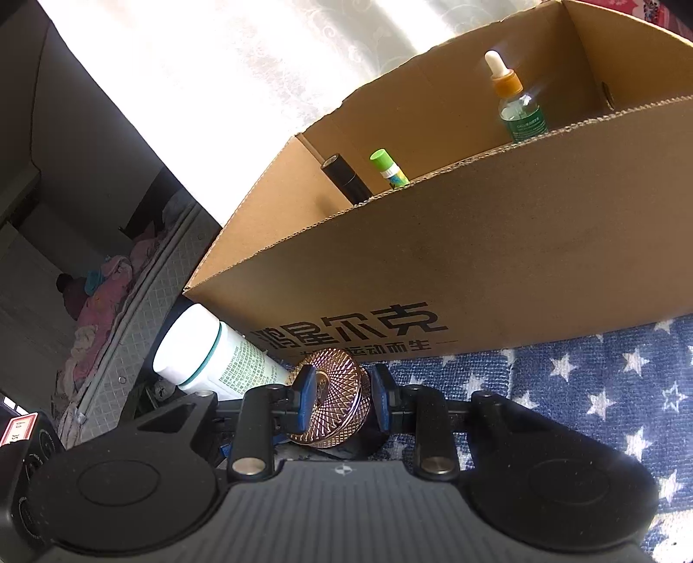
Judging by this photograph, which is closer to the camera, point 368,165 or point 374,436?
point 374,436

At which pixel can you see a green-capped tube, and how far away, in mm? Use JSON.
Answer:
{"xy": [387, 169], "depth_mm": 247}

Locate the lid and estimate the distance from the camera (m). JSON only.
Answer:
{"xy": [333, 402], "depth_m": 0.136}

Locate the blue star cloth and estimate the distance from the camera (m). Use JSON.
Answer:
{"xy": [606, 389], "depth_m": 0.103}

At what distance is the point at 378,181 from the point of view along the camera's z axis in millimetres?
331

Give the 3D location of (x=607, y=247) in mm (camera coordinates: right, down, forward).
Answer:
(86, -15, 79)

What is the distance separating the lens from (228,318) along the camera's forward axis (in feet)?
0.692

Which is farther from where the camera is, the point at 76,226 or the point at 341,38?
the point at 76,226

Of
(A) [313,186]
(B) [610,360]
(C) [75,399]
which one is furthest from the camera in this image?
(C) [75,399]

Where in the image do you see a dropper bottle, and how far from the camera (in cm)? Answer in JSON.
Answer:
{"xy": [517, 104], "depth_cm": 17.0}

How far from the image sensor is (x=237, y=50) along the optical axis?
40.9 centimetres

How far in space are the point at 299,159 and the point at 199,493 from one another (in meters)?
0.313

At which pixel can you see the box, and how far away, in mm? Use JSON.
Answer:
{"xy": [498, 260], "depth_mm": 101}

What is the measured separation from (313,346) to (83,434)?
1.695 metres

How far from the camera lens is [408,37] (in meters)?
0.614

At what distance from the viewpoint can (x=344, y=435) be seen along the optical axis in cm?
13.2

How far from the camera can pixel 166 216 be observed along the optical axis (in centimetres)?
209.4

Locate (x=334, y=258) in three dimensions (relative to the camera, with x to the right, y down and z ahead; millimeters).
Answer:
(-4, -14, 126)

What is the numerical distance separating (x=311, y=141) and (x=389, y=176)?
0.114 m

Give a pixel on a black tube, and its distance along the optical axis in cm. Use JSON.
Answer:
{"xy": [346, 177], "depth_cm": 27.7}

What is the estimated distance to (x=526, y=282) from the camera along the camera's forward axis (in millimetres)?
106

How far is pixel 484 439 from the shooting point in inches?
2.67

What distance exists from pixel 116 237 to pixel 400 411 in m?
3.846
